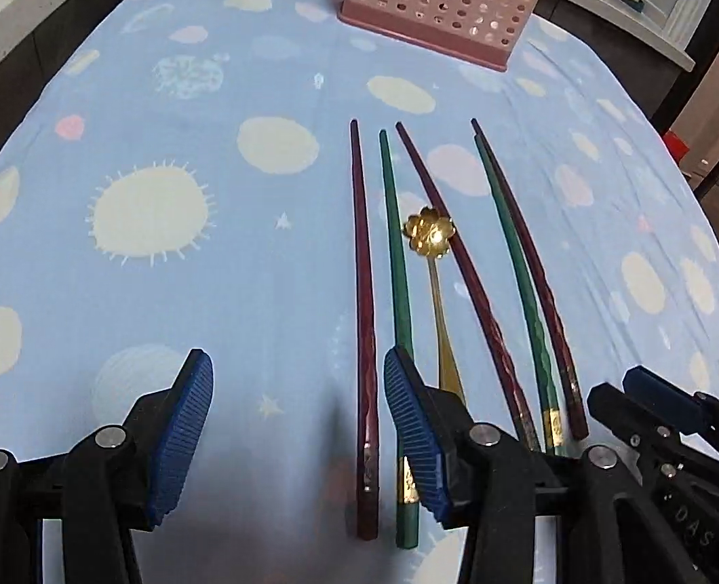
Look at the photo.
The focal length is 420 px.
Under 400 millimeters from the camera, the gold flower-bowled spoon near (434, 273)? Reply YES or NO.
YES
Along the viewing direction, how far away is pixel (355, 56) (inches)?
12.1 inches
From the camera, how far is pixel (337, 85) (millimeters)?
278 millimeters
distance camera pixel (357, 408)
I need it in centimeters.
17.0 centimeters
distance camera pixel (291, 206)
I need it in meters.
0.212 meters
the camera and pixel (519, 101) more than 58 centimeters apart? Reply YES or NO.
NO
